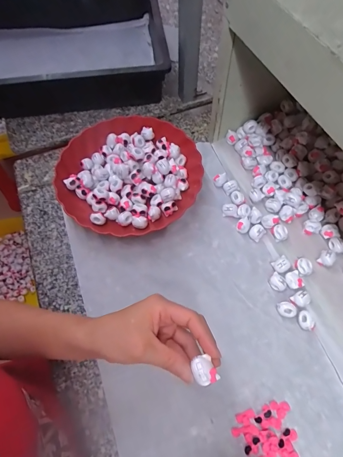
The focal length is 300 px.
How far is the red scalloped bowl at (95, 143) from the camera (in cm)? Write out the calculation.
Endpoints: (54, 175), (203, 175)
Physical size ≈ 26.2 cm
Size in pixels = 203 − 54 = 149 px
Distance from the camera = focal length × physical size ÷ size in pixels = 300 × 26.2 ÷ 149 = 52.8 cm
